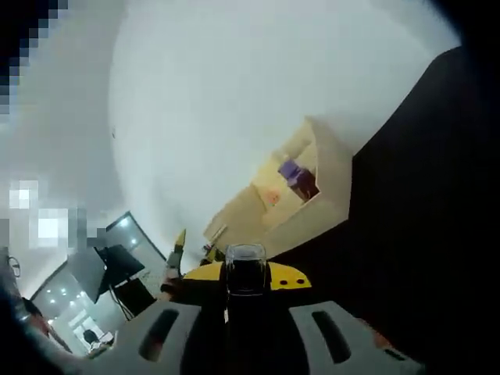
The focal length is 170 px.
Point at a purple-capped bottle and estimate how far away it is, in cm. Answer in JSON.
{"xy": [299, 177], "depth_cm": 22.4}
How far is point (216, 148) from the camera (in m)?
0.543
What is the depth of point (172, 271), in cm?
31.9
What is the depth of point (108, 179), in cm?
159.0
